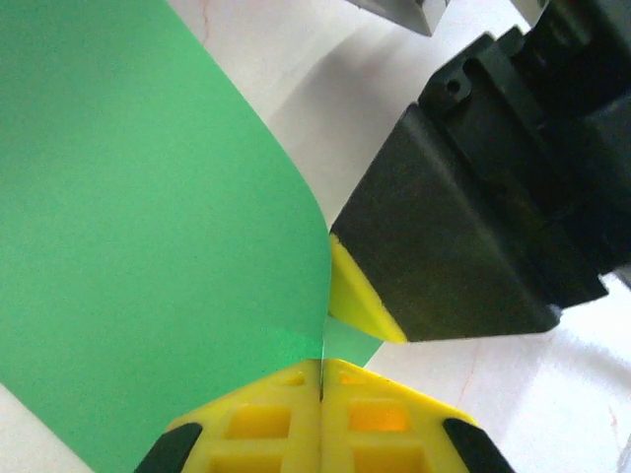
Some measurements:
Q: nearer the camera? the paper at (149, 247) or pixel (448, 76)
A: pixel (448, 76)
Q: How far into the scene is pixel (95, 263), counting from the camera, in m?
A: 0.114
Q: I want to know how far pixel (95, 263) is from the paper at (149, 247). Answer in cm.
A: 1.6
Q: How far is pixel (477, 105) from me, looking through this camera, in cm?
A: 8.6
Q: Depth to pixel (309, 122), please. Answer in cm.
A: 14.9
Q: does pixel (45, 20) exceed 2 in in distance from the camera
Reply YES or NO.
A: YES
